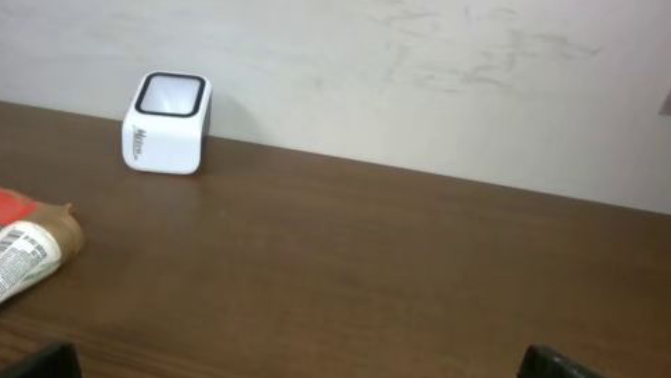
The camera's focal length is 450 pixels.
Which sits further from the lens, the spot at pixel (33,249) or the spot at pixel (83,111)?
The spot at pixel (83,111).
I need to know which is nearer the camera, the spot at pixel (295,331) or the spot at pixel (525,247).
The spot at pixel (295,331).
Please report the distance between the lens and the spot at pixel (500,266).
About 459 millimetres.
Need depth of the spot at pixel (371,165) from the camera.
About 634 millimetres.
Give me the range from the camera to the spot at pixel (6,14).
About 589 millimetres.
